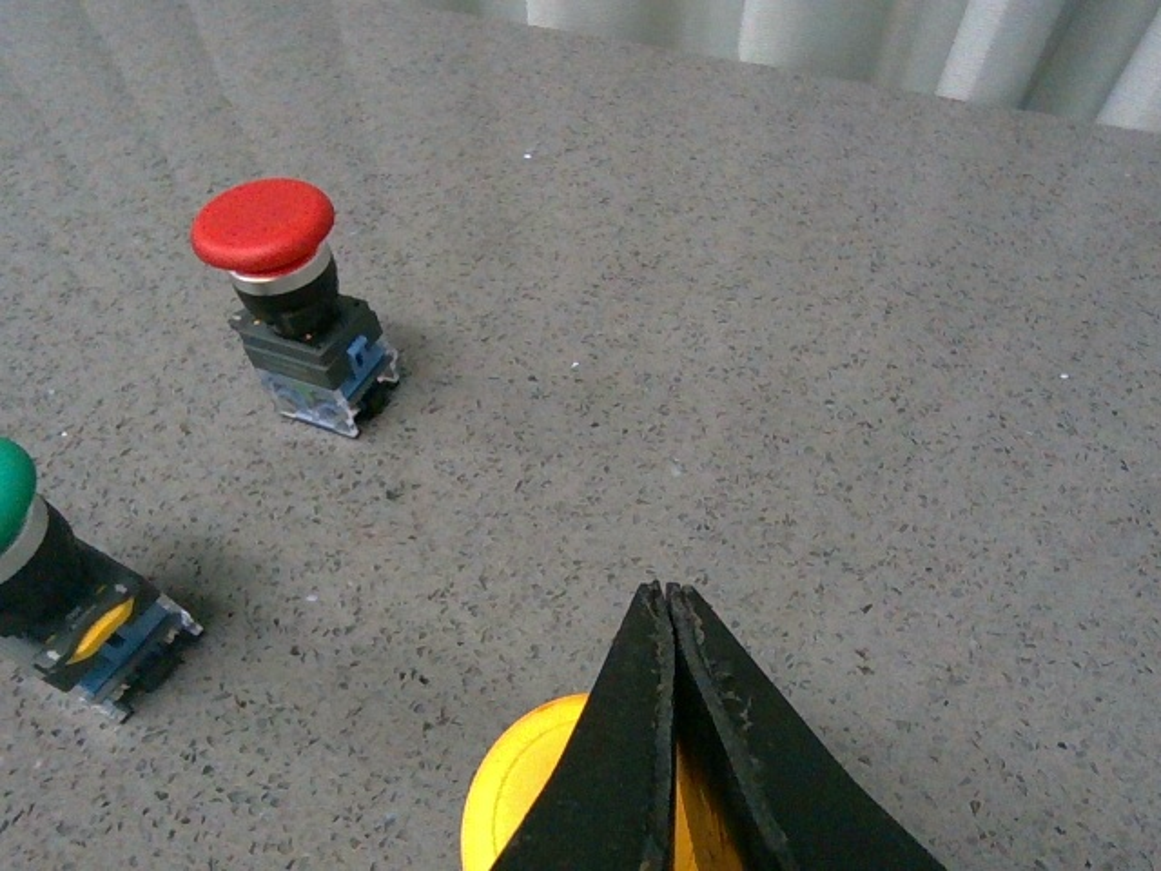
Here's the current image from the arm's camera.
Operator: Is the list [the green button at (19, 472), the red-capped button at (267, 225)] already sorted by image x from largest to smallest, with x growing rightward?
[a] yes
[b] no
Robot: b
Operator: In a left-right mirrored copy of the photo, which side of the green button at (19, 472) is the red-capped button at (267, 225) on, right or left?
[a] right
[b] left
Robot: b
